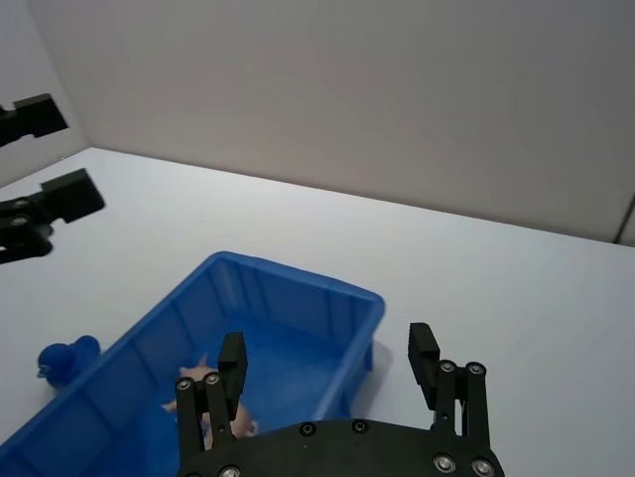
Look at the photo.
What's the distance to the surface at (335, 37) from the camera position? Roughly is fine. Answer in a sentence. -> It's roughly 46 centimeters from the lens.
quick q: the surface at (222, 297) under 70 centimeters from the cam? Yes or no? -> Yes
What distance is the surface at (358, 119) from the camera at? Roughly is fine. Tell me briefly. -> Somewhere near 51 centimeters.
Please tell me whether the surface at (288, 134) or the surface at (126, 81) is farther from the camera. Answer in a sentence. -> The surface at (126, 81) is further away.
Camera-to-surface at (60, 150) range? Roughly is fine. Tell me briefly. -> 78 centimeters or so.
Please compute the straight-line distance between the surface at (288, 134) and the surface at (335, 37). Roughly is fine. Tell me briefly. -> About 15 centimeters, straight-line.
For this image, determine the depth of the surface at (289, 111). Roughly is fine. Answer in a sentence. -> That's 55 centimeters.
